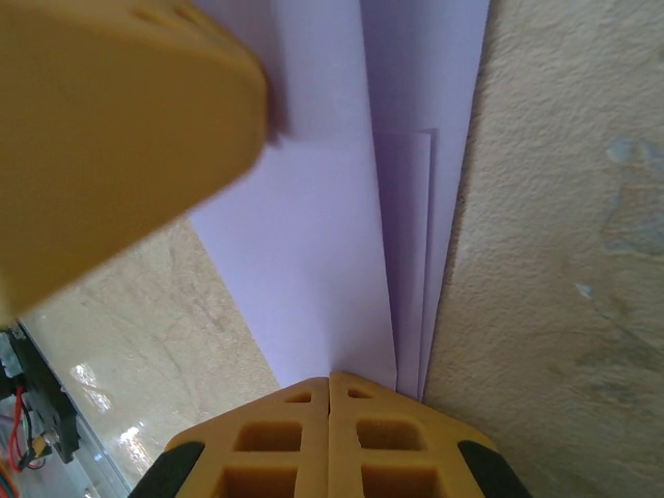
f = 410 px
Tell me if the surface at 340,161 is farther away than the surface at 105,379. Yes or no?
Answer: No.
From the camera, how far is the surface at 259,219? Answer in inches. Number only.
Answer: 3.6
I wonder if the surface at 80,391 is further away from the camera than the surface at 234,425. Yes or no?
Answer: Yes.
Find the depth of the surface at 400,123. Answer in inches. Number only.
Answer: 2.5
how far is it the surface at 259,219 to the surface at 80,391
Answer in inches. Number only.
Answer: 9.5
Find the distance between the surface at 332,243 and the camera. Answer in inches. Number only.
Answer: 3.1
